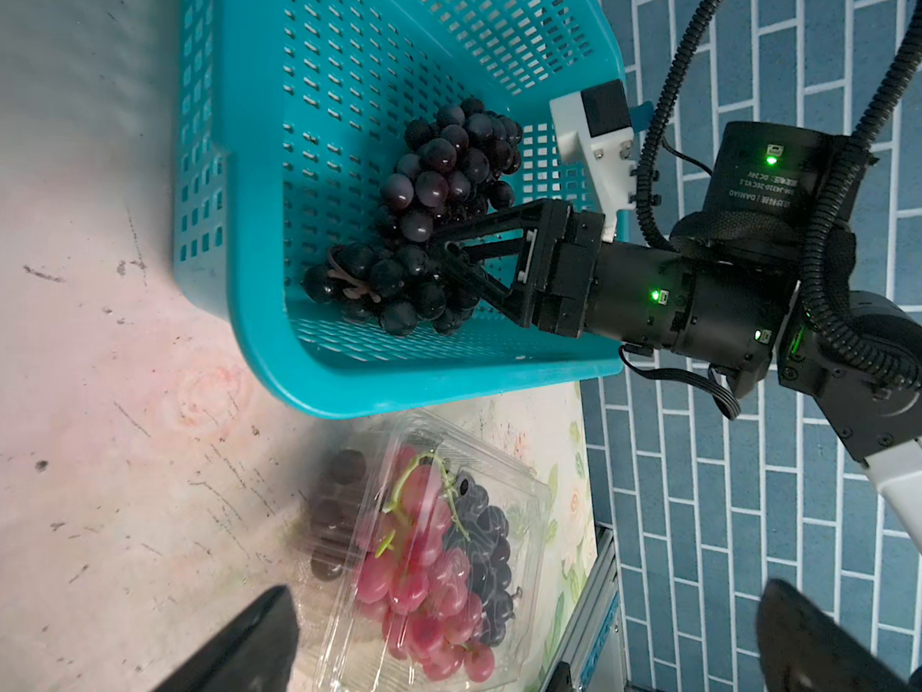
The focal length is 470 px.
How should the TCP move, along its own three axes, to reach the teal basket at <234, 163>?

left 2.8 inches, up 2.7 inches and forward 2.1 inches

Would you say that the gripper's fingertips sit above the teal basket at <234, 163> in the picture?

no

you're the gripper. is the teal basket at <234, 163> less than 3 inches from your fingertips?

no

